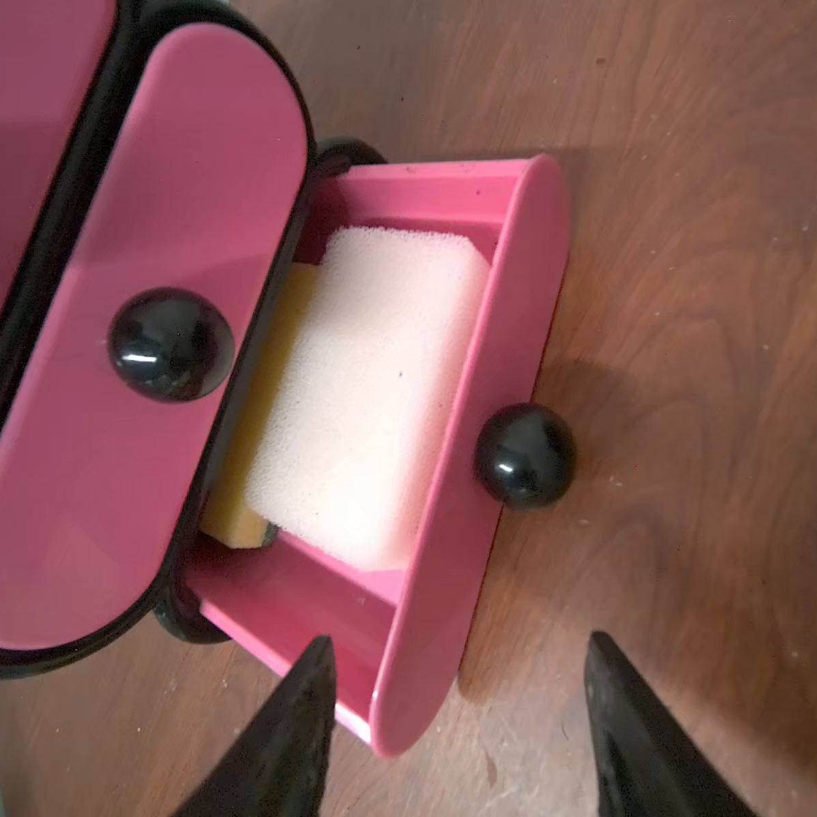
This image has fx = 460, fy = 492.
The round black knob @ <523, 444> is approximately 2.9 centimeters in width.
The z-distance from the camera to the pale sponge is 16.2 centimeters.
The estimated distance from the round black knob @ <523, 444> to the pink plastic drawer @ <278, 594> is 11.2 centimeters.
